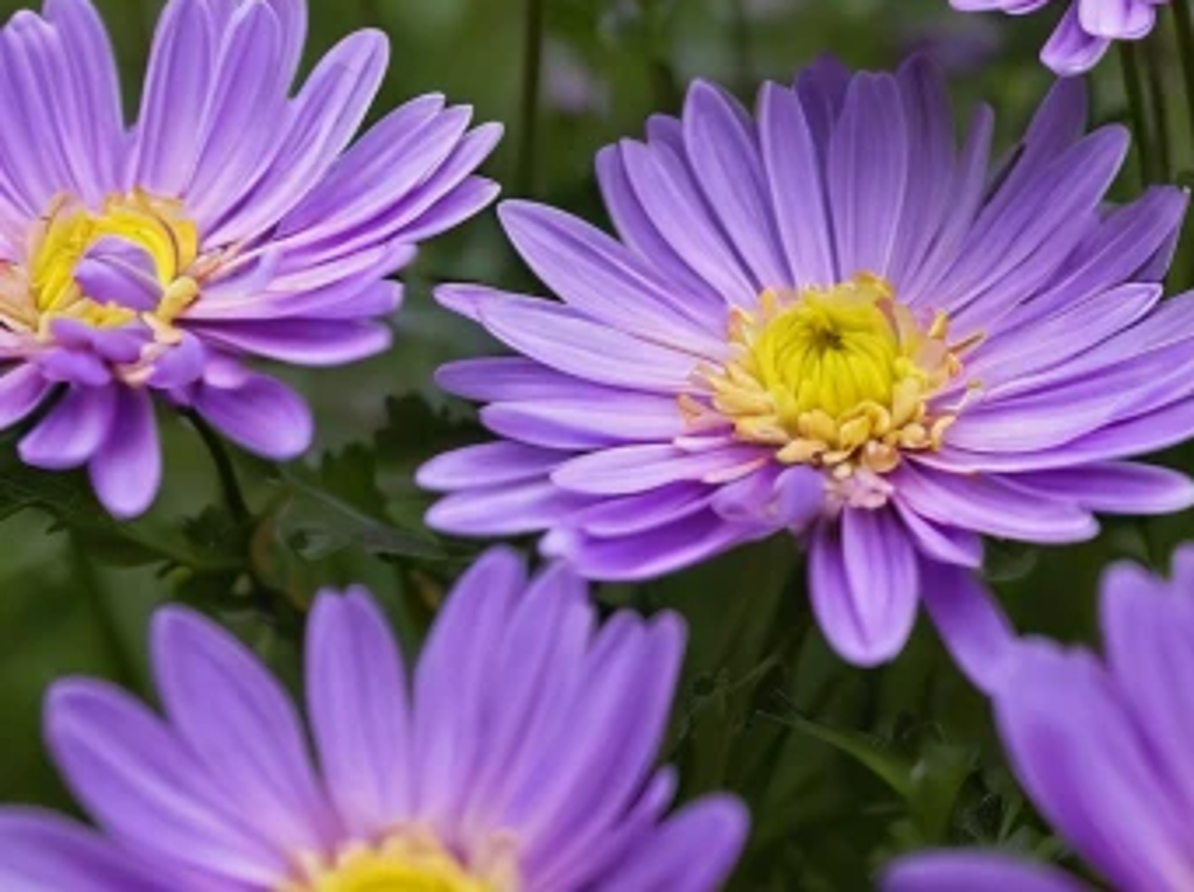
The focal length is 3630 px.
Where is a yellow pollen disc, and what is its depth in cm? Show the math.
Position in the image: (835, 376)
Opposite edges: (698, 379), (957, 376)
Apparent size = sqrt((957 - 698)^2 + (379 - 376)^2) = 259 px
Actual size: about 1.6 cm
Distance from the camera = focal length * actual size / apparent size = 3630 * 1.6 / 259 = 22.4 cm
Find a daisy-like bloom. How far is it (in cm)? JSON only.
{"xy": [845, 355], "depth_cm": 22.7}
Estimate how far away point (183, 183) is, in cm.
23.5
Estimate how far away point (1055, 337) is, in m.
0.23
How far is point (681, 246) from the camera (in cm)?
23.5
